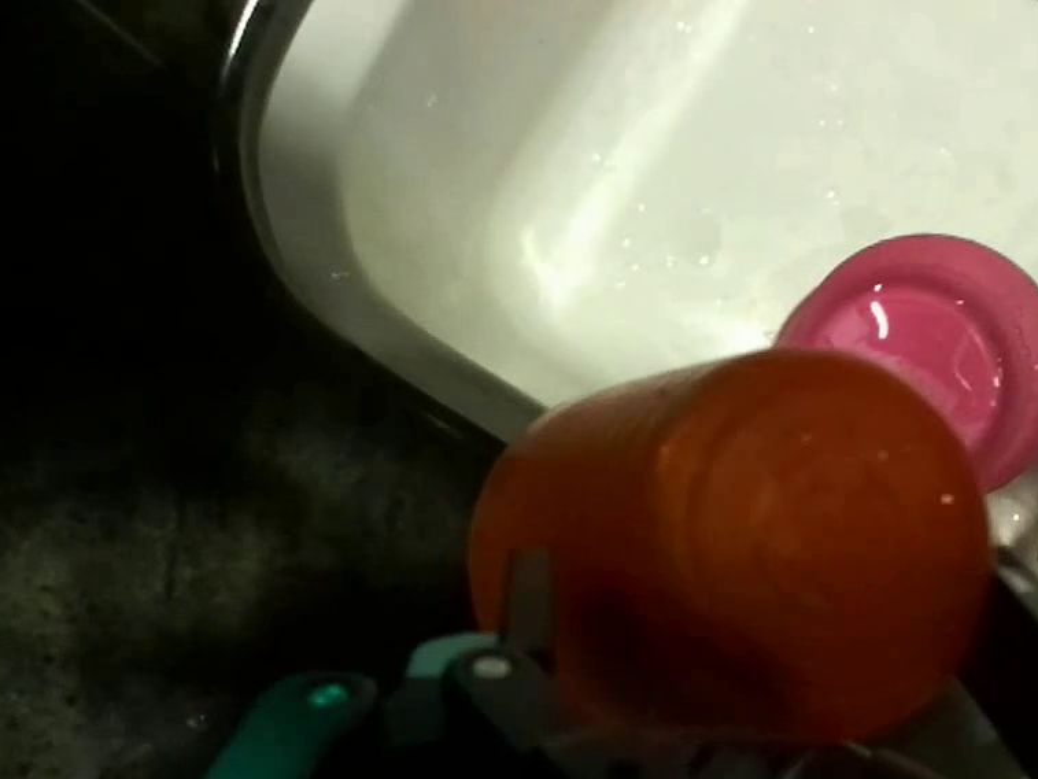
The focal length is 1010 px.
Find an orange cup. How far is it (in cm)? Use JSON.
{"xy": [745, 495], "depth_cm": 13.6}
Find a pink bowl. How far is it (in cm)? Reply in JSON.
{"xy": [927, 306], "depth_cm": 47.7}
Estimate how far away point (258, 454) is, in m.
0.29
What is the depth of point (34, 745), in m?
0.30
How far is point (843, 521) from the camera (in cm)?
13.8
